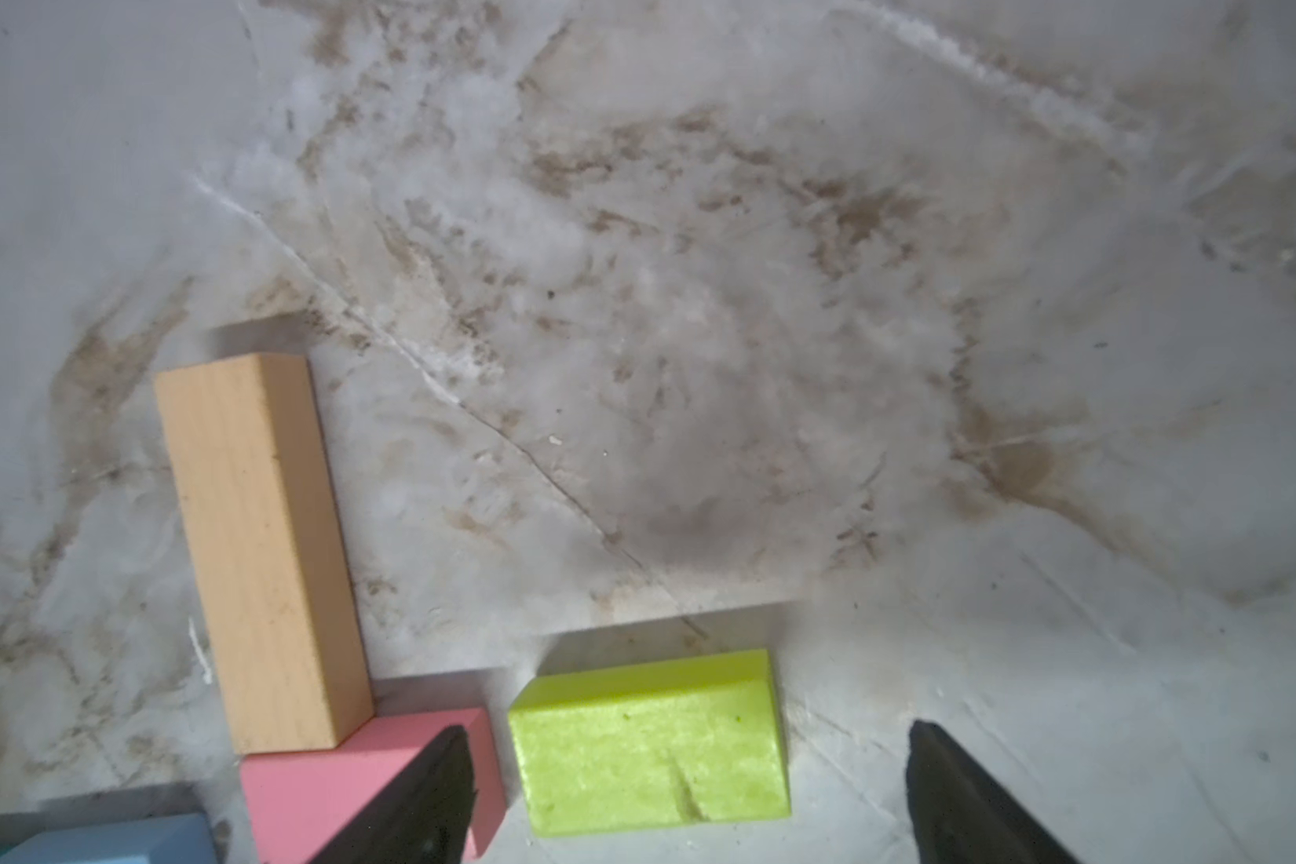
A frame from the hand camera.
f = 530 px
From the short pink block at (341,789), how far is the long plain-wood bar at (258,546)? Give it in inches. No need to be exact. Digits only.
2

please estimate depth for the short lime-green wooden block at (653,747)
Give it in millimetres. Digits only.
115

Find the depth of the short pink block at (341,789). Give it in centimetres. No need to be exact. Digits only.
13

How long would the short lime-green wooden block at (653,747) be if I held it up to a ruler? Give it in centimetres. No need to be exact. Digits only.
6

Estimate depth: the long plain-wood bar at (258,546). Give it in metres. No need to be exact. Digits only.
0.12

